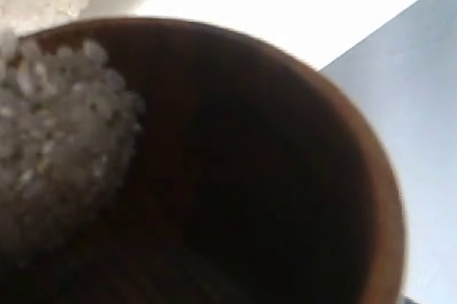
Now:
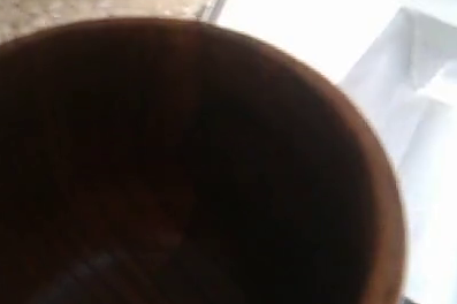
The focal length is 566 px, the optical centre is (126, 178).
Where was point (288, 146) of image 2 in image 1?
on the gripper
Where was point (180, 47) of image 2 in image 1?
moved
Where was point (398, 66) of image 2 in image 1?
out of view
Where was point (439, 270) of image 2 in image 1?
out of view
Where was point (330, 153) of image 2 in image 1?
on the gripper
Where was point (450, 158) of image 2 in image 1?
out of view
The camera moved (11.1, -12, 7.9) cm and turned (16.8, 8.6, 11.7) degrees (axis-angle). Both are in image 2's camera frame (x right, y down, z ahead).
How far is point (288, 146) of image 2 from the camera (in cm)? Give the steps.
Same point in image 1: it moves with the camera, so can't triangulate
Depth ≈ 10.2 cm
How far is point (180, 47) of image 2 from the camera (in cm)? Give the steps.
Same point in image 1: it moved, so can't triangulate
Depth ≈ 10.6 cm
